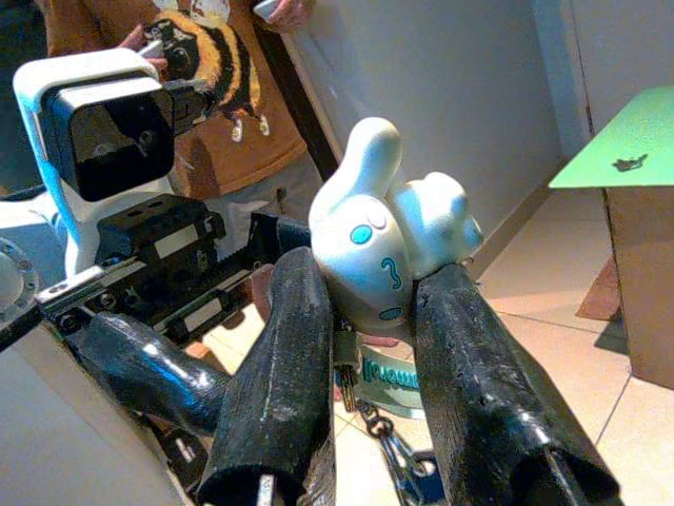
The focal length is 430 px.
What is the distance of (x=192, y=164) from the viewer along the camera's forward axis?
92.1 centimetres

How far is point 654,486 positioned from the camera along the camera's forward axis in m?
0.76

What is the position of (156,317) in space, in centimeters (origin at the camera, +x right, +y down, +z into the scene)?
(-6.9, 2.6, 16.3)

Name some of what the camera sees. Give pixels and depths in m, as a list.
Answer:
- orange shirt [226,105]: 0.930 m

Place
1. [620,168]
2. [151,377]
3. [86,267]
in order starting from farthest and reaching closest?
[620,168]
[86,267]
[151,377]

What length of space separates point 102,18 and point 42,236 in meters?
0.79

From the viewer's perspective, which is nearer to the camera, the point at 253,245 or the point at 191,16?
the point at 253,245

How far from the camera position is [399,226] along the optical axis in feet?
0.29

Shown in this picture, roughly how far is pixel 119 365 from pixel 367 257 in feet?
0.26

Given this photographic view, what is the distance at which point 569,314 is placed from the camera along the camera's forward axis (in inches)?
43.85

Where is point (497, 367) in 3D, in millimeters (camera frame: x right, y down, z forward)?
(24, 17, 62)

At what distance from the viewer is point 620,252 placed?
0.78 meters

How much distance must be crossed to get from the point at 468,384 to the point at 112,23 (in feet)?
3.21

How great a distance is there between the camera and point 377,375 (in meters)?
0.11

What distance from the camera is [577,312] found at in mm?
1109

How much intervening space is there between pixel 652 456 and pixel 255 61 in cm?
113.9

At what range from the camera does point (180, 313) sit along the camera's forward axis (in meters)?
0.17

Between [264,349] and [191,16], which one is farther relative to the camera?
[191,16]
